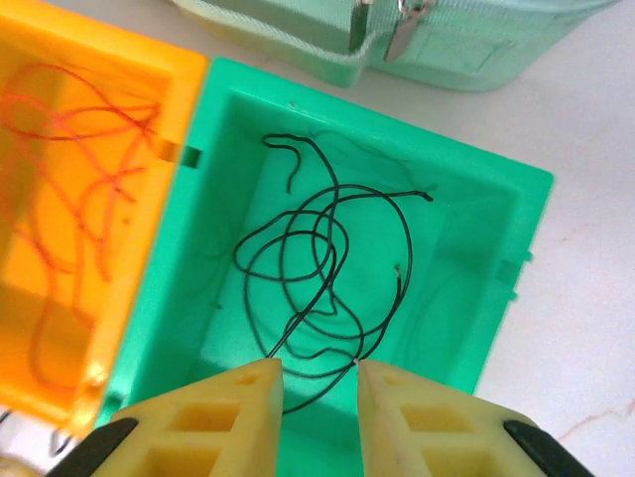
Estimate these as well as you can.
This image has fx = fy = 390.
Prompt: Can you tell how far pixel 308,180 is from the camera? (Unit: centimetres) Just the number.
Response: 20.3

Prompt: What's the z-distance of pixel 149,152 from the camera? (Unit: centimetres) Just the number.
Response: 20.8

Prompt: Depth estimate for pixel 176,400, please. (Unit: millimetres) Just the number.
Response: 70

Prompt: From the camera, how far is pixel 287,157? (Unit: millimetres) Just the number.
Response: 203

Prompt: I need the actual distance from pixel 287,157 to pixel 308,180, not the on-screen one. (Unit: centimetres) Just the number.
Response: 1.6

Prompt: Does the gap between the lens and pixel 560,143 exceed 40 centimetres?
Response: No.

